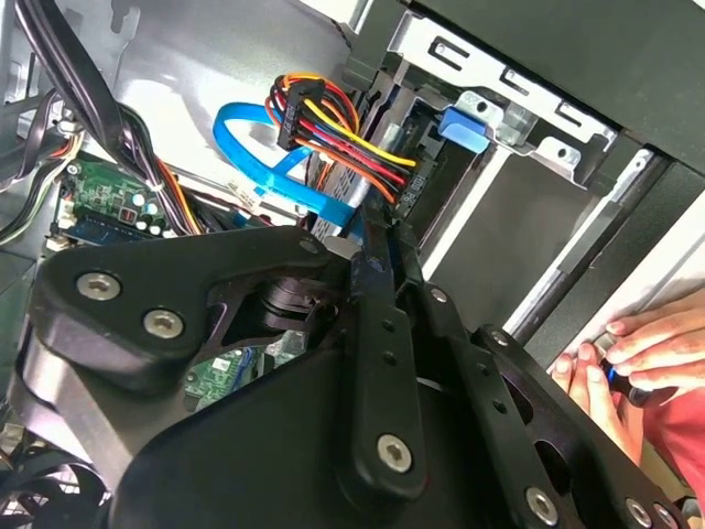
Input: Could you work out the distance between the spot at column 267, row 414 and the cage located at column 518, row 122? Reply in plain English.
Output: I'd say 0.131 metres.
Input: What's the distance from my viewpoint to the cage located at column 518, row 122? Reply in plain English.
Output: It's about 0.152 metres away.
Input: Straight-line distance, the spot at column 93, row 443 to the spot at column 606, row 218? Reply in plain English.
Output: It's about 0.168 metres.
